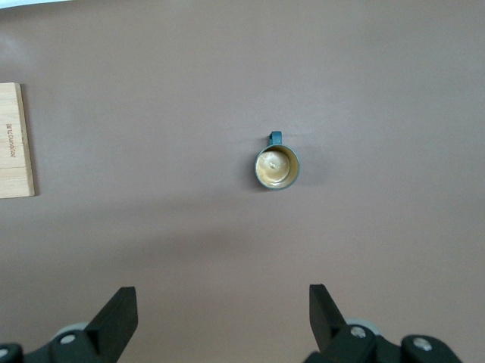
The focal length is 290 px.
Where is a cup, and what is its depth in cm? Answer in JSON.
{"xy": [276, 165], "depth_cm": 60.8}
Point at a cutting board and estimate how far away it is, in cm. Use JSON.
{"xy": [16, 169], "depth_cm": 60.7}
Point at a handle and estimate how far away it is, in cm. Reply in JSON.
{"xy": [275, 136], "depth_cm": 57.9}
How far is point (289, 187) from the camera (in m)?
0.627
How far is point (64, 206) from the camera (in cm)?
63.6
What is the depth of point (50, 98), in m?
0.616
